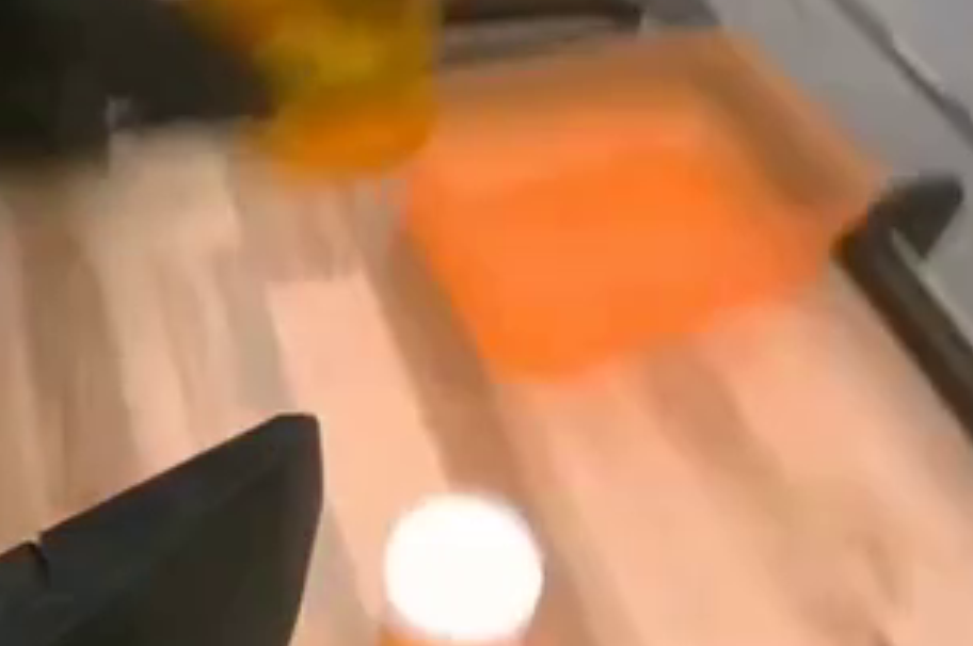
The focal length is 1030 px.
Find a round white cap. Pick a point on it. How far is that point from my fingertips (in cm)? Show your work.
Where the fingertips would meet: pixel (665, 449), depth ≈ 10.9 cm
Round white cap: pixel (465, 574), depth ≈ 28.8 cm
Forward = object depth - fingertip depth = 28.8 - 10.9 = 17.9 cm
Right of the fingertips ≈ -3.8 cm
Down from the fingertips ≈ 6.6 cm
Total distance = sqrt(forward^2 + right^2 + down^2) = sqrt(17.9^2 + (-3.8)^2 + 6.6^2) = 19.5 cm
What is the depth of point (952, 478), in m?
0.440
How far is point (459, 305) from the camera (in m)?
0.432
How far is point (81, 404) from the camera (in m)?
0.373
